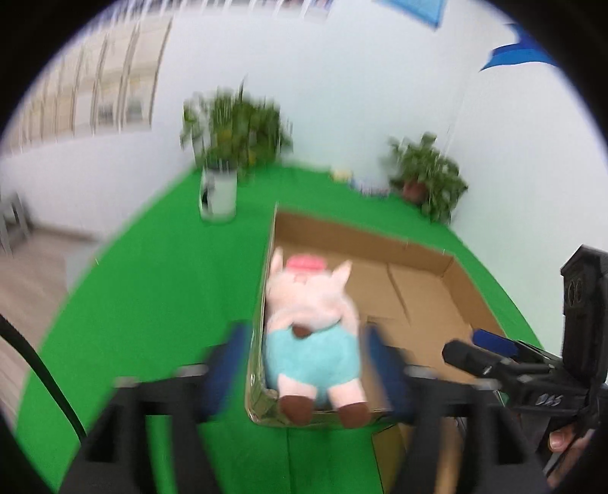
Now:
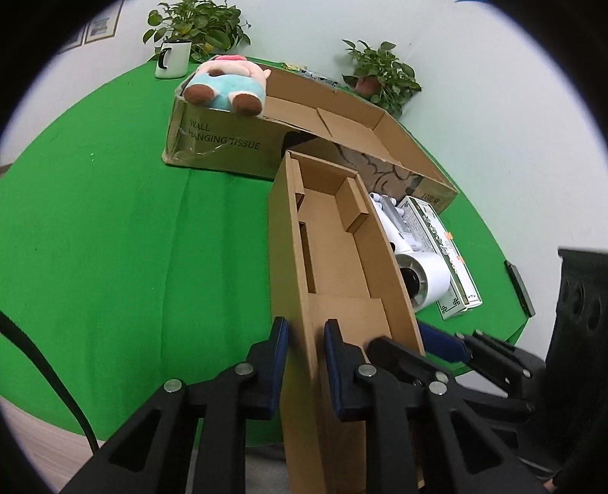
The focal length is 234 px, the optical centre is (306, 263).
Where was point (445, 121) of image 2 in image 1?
[495, 226]
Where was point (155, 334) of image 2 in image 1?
out of view
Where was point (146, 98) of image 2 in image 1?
[232, 266]
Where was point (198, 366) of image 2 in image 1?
out of view
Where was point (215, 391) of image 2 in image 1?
on the gripper
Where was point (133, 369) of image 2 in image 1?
out of view
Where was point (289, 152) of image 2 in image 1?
hidden
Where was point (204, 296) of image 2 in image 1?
out of view
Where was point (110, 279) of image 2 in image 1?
out of view
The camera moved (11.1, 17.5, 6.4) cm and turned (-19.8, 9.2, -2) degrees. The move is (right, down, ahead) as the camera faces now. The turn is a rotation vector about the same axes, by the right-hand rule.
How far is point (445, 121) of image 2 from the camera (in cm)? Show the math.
Match in image 1: (495, 226)
Lens distortion: too large to triangulate
Depth by eye ≈ 65.8 cm
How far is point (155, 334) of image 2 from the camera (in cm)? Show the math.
Match in image 1: out of view, so can't triangulate
Depth by eye ≈ 12.0 cm
